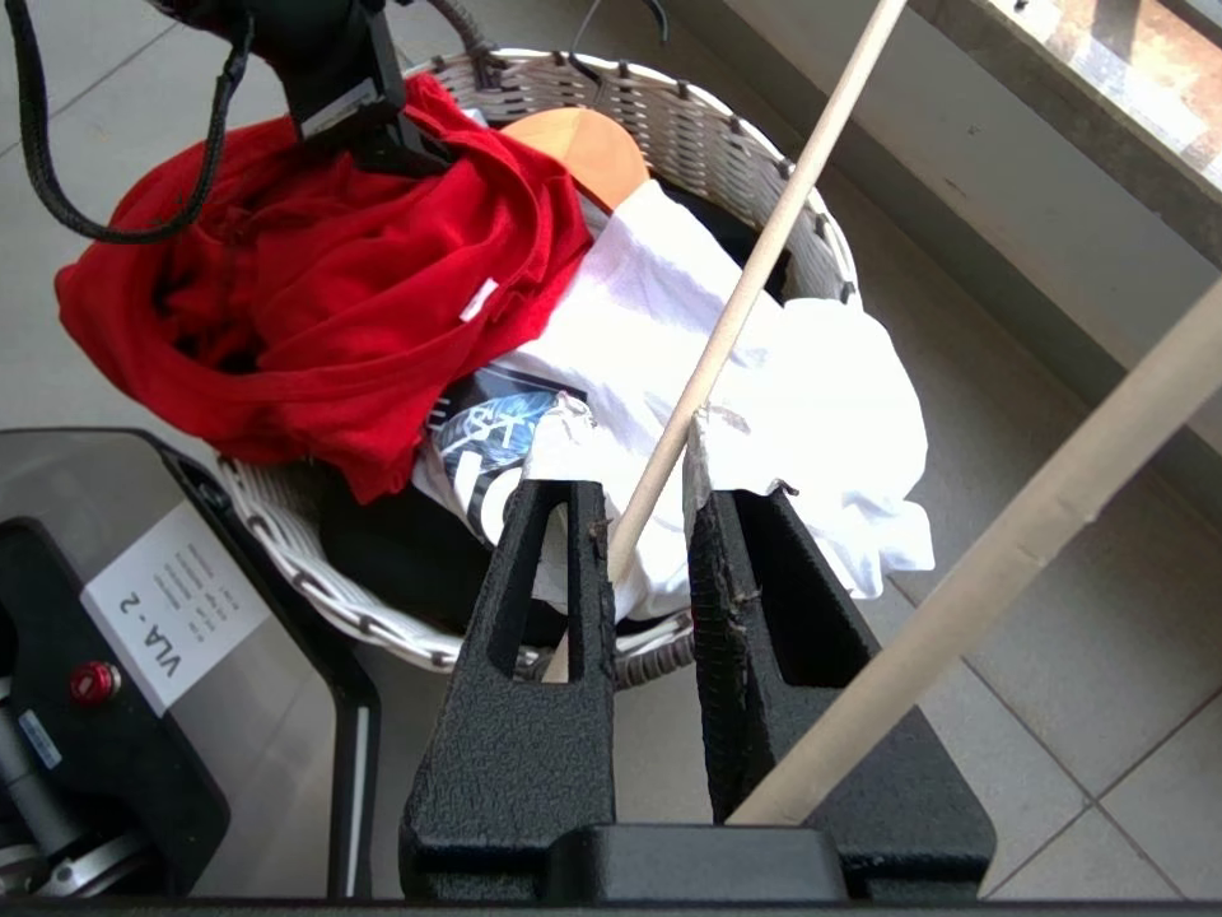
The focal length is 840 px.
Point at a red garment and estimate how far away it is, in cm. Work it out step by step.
Position in the image: (271, 326)
Edges: (185, 431), (465, 116)
Apparent size = sqrt((465 - 185)^2 + (431 - 116)^2) = 421 px
Real size ≈ 20.4 cm
Depth = focal length * real size / apparent size = 840 * 20.4 / 421 = 40.7 cm
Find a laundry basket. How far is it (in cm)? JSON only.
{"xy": [707, 150], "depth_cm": 48.2}
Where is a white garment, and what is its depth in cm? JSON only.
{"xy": [815, 386], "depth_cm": 37.3}
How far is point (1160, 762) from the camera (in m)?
0.660
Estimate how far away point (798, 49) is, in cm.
73.5
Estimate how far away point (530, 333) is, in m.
0.417
